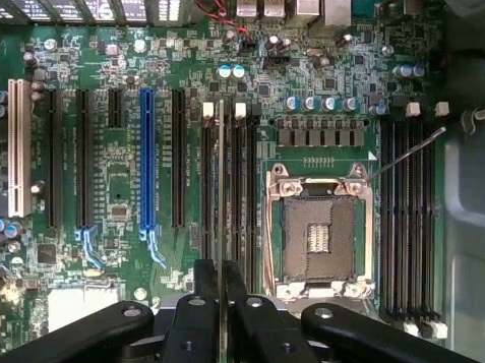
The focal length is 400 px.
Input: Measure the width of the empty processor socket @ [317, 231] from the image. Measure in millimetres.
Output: Just about 48 millimetres.
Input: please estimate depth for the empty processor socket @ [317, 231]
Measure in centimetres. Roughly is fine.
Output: 27 centimetres, roughly.
